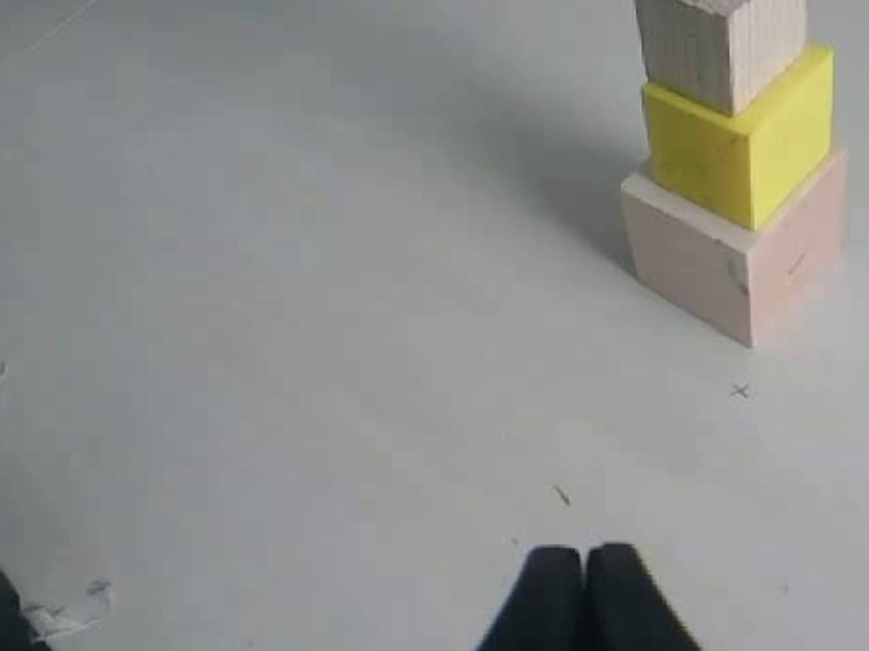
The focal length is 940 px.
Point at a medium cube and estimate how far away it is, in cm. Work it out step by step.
Position in the image: (722, 23)
Edge pixels: (638, 23), (806, 23)
Span in pixels = 806 − 638 = 168 px
True span ≈ 6.8 cm
Distance from the camera = focal length × true span / span in pixels = 940 × 6.8 / 168 = 38.0 cm
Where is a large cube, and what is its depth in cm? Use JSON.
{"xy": [738, 249], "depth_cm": 43.8}
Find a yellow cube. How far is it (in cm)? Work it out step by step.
Position in the image: (741, 142)
Edge pixels: (649, 168), (832, 126)
Span in pixels = √((832 − 649)² + (168 − 126)²) = 188 px
True span ≈ 8.6 cm
Distance from the camera = focal length × true span / span in pixels = 940 × 8.6 / 188 = 43.0 cm
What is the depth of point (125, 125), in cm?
71.8
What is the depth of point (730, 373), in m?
0.497
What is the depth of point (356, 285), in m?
0.584
